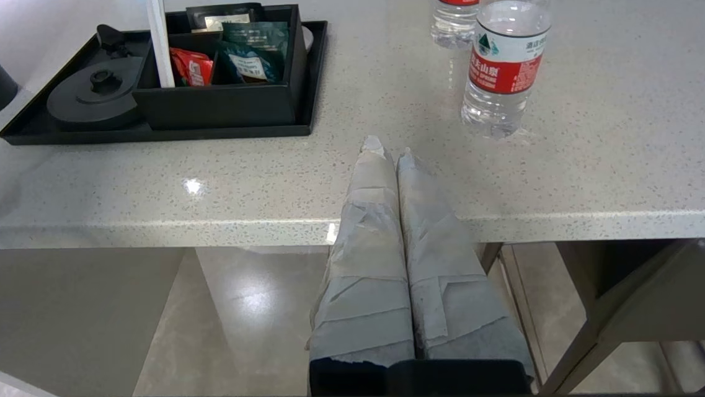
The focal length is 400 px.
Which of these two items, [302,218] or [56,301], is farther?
[56,301]

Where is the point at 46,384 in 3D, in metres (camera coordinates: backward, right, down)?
(-0.877, -0.665, 0.403)

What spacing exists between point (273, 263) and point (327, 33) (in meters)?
0.994

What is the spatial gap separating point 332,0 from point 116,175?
0.421m

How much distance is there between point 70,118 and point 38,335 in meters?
0.659

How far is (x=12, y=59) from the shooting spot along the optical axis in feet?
1.958

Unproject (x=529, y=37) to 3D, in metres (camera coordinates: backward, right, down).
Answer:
(-0.324, 0.146, -0.134)

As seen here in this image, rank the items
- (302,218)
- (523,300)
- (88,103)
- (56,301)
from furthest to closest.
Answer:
1. (523,300)
2. (56,301)
3. (88,103)
4. (302,218)

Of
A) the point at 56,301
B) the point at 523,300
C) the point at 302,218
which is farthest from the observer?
the point at 523,300

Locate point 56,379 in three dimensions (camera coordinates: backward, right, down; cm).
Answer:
(-90.3, -66.3, 40.6)

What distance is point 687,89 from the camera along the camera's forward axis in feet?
1.426

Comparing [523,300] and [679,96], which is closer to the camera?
[679,96]

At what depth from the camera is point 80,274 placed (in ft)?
3.215

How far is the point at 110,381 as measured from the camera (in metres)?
1.074

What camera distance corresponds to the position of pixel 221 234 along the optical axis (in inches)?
15.02

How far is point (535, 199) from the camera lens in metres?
0.361

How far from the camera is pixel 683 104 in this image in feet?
1.380

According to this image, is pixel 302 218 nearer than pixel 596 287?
Yes

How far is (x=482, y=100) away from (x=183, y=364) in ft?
3.940

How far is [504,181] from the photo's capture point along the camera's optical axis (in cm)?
37.8

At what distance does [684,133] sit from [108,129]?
24.32 inches

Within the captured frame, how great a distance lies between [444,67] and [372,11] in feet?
0.587

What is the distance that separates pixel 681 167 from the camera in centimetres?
36.7
